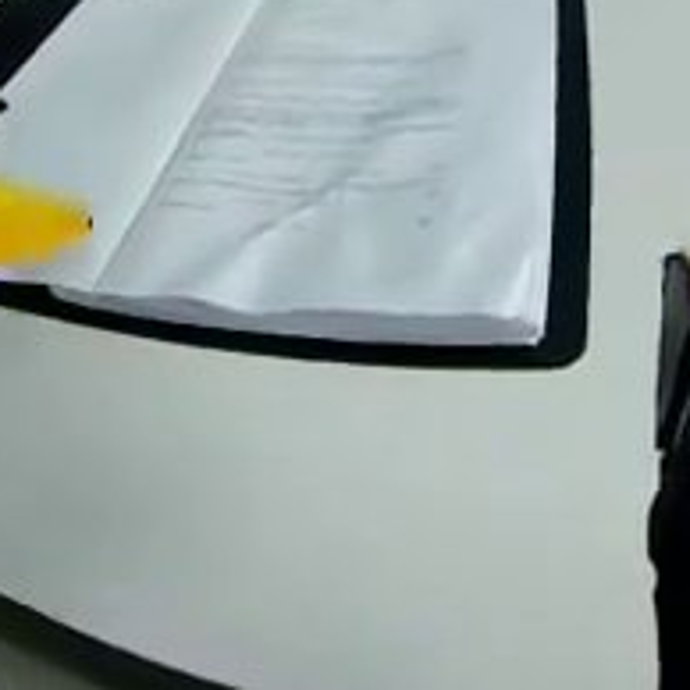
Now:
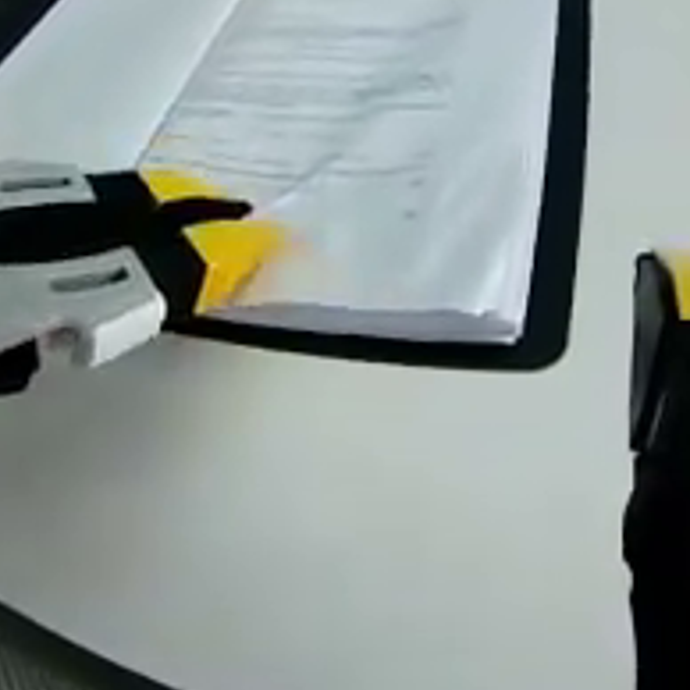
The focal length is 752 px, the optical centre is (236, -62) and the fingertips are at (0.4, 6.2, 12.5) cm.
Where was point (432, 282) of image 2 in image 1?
[453, 288]
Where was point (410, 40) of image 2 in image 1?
[416, 67]
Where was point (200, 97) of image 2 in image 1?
[215, 119]
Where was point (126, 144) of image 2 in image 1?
[142, 163]
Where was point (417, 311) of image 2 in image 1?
[441, 314]
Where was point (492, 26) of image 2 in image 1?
[495, 54]
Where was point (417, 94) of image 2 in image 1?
[426, 116]
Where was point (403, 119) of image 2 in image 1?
[414, 139]
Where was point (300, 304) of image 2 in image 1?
[323, 310]
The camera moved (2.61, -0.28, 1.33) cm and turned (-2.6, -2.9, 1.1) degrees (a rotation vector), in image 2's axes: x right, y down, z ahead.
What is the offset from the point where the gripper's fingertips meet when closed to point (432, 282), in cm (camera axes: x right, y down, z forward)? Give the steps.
Match in image 1: (453, 288)
Lens distortion: too large to triangulate
Estimated depth ≈ 22.4 cm
Right of the camera ≈ 6.4 cm
Down from the camera ≈ 11.4 cm
From the fingertips = (right, down, depth) - fingertips = (6.4, 11.4, 22.4) - (0.4, 6.2, 12.5) = (6.0, 5.2, 9.9) cm
Is that point where the fingertips would close? no
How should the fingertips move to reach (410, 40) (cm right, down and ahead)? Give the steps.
Match in image 1: (416, 67)
Lens distortion: small
Corrected for the turn = (416, 67) rotated by (2.6, 2.9, -1.1) degrees = (458, 30)
Disparity in x = 458 - 410 = 48 px
Pixels from centre = 458 - 236 = 222 px
Depth = (focal length · move right - pixels from centre · move ahead) / disparity = (752 · 2.61 - 222 · 1.33) / 48 = (1962.72 - 295.26) / 48 = 1667.46 / 48 = 34.7 cm
Right of the camera ≈ 8.2 cm
Down from the camera ≈ 4.8 cm
From the fingertips = (right, down, depth) - fingertips = (8.2, 4.8, 34.7) - (0.4, 6.2, 12.5) = (7.8, -1.4, 22.2) cm
Is that point where the fingertips would close? no
